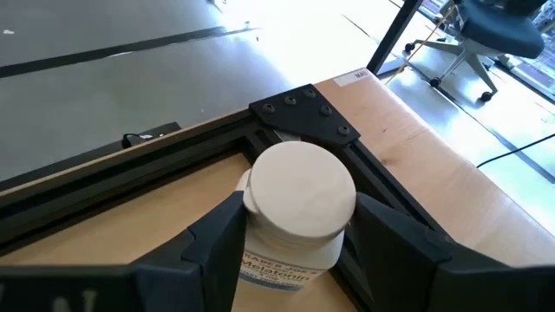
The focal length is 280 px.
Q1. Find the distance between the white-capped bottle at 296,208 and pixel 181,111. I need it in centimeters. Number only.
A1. 127.2

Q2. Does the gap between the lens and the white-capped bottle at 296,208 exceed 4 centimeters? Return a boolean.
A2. True

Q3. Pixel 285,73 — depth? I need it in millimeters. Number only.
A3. 1621

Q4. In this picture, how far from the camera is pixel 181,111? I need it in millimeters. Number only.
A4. 1267

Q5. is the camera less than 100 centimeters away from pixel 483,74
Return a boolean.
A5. False

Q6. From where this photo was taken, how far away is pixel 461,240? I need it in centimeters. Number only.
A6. 20.4

